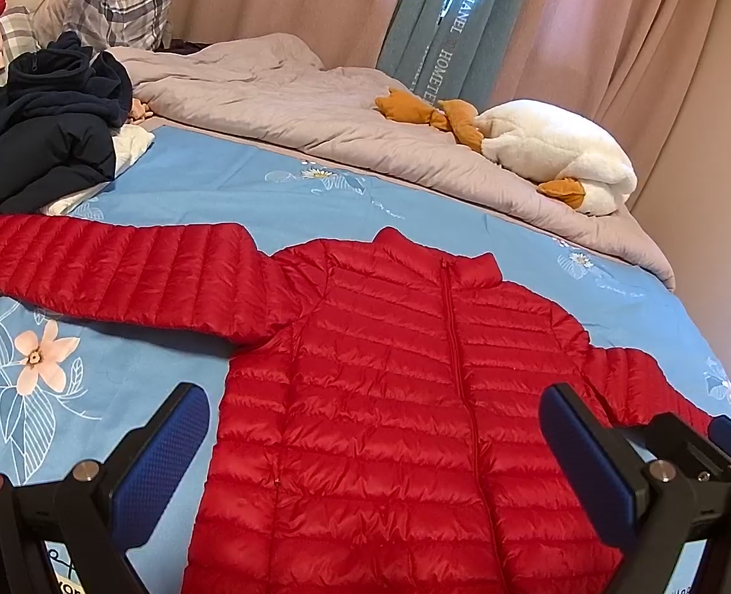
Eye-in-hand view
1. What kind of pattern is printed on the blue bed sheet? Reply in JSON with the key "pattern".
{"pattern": "flowers and leaves"}
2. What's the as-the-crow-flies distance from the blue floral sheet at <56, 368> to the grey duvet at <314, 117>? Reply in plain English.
Straight-line distance, the blue floral sheet at <56, 368> to the grey duvet at <314, 117>: 71.7 cm.
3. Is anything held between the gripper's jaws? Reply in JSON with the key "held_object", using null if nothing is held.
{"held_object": null}
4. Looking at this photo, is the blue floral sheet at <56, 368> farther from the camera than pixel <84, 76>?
no
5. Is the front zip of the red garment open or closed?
Closed
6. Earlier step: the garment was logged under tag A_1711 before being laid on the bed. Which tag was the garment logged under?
A_1711
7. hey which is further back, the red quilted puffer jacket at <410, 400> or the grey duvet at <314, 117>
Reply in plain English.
Of the red quilted puffer jacket at <410, 400> and the grey duvet at <314, 117>, the more remote from the camera is the grey duvet.
